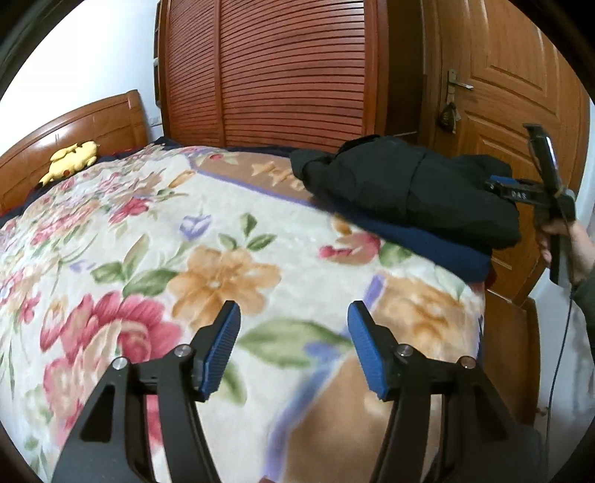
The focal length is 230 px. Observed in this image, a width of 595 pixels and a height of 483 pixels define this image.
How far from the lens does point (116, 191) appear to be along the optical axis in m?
0.642

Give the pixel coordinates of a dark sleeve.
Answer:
(587,301)

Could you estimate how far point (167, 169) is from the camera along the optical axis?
65.1 centimetres

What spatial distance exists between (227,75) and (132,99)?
45.84 inches

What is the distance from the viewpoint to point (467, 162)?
0.274 m

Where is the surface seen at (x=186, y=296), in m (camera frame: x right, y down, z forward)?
(-0.149, 0.068, 0.281)

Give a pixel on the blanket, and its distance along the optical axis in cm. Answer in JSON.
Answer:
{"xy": [208, 230], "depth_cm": 41.1}

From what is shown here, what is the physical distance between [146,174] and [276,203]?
62.9 cm

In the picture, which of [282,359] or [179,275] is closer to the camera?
[282,359]

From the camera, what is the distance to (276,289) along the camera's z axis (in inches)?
11.61

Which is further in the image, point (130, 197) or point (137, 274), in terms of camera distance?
point (130, 197)

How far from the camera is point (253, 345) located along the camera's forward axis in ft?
0.736

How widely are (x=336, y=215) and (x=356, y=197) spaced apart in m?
0.075

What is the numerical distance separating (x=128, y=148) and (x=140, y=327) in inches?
67.21

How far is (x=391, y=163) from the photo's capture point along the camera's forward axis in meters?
0.305

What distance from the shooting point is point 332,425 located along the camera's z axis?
0.149m

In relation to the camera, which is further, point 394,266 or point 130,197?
point 130,197

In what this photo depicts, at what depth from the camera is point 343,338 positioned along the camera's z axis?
0.735ft

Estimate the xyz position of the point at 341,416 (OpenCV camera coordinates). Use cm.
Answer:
(4.0, 14.7, 15.5)
